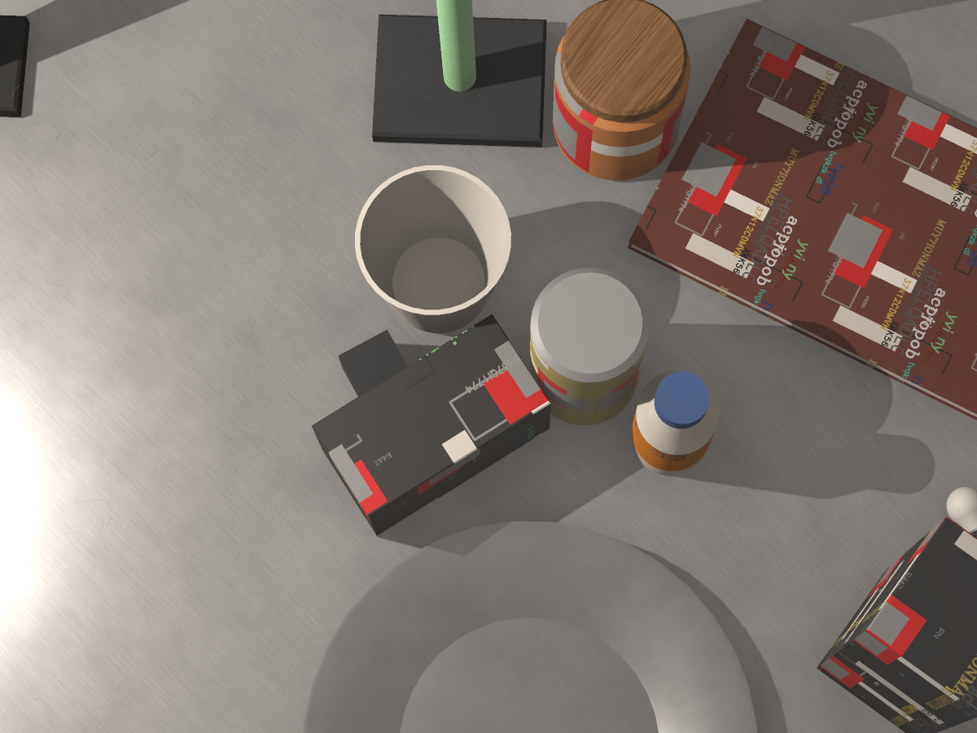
distance from camera to the cube at column 372, row 362: 1.29 m
depth of the cup at column 433, row 245: 1.34 m
line length the cube at column 372, row 362 to the can at column 588, row 344: 0.15 m
real distance the cup at column 433, row 245 to the jar at column 619, row 89: 0.17 m
the jar at column 619, row 89 depth value: 1.25 m
distance camera to point column 713, row 728: 1.26 m
